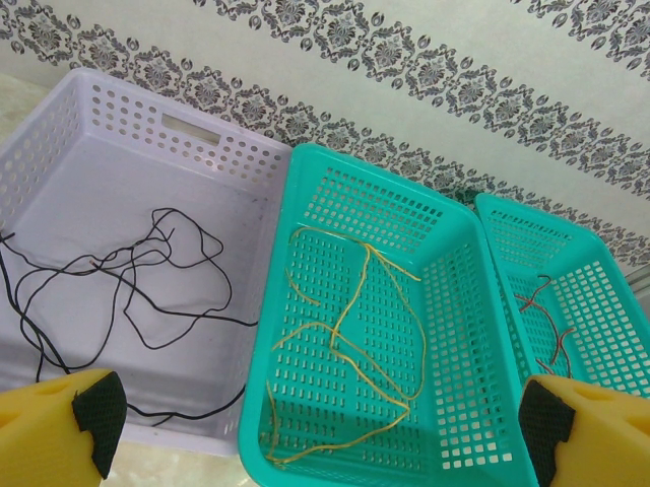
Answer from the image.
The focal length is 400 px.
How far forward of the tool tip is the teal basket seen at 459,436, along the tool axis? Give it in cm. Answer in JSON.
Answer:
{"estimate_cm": 20.8}
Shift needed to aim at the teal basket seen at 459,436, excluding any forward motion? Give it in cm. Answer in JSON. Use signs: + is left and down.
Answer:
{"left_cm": -14.1, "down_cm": 27.7}
